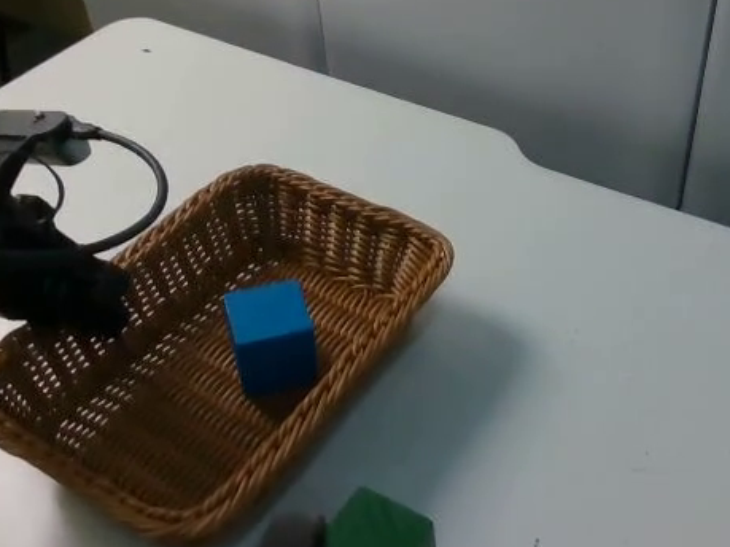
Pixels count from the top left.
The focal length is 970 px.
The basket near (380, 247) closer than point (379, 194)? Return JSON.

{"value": true}

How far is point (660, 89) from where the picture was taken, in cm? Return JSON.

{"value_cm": 80.2}

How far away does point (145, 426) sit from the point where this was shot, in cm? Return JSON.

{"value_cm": 63.6}

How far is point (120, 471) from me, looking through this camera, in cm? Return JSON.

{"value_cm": 61.1}

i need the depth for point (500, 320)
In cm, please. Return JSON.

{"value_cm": 69.7}

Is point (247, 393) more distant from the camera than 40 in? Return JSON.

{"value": false}

